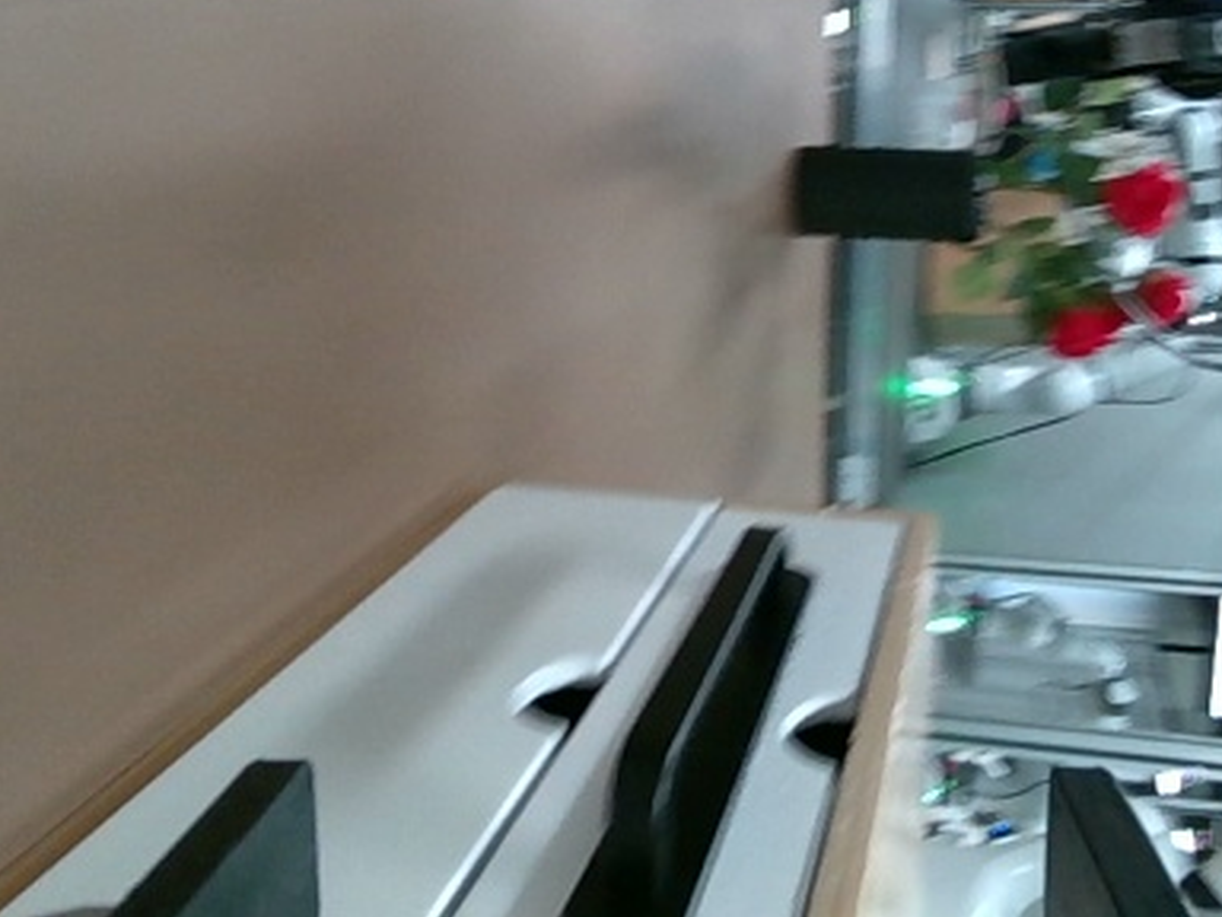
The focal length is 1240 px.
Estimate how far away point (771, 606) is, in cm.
41.8
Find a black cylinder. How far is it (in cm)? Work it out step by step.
Location: (857, 195)
Edge pixels: (793, 191), (977, 196)
Size in the image = √((977 - 793)² + (196 - 191)²) = 184 px
True size ≈ 18.5 cm
Distance from the camera = focal length × true size / size in the image = 1240 × 18.5 / 184 = 124.7 cm
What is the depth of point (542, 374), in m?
0.639
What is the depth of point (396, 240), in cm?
48.1
